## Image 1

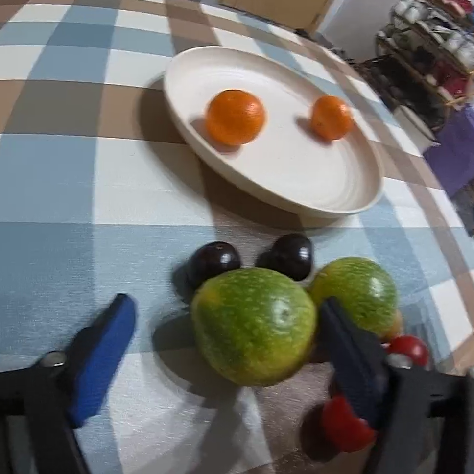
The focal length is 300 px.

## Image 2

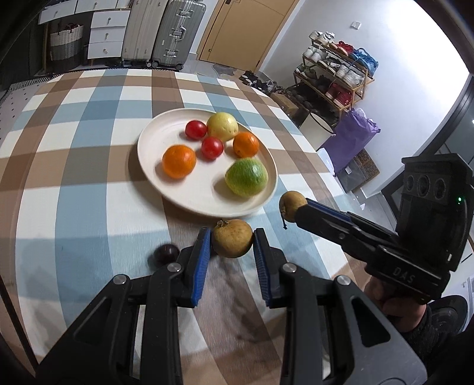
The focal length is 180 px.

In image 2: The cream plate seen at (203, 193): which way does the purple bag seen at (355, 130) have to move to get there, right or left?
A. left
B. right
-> A. left
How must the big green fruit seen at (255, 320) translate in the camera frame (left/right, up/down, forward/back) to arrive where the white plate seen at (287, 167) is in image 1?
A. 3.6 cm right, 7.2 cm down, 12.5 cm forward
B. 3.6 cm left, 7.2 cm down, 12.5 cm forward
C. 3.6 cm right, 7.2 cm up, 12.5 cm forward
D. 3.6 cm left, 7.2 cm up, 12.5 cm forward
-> C. 3.6 cm right, 7.2 cm up, 12.5 cm forward
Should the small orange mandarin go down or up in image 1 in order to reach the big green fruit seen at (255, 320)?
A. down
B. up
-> A. down
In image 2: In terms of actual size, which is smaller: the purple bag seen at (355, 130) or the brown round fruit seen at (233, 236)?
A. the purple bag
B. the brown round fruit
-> B. the brown round fruit
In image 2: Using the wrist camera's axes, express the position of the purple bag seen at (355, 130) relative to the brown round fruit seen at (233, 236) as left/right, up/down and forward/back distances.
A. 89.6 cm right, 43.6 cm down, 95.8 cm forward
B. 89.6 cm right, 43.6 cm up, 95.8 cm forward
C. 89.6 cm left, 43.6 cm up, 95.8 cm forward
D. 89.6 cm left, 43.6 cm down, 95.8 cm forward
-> B. 89.6 cm right, 43.6 cm up, 95.8 cm forward
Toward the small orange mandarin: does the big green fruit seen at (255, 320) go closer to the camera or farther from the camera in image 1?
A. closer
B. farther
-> B. farther
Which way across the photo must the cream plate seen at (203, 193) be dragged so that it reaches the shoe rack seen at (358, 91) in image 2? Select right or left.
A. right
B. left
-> A. right
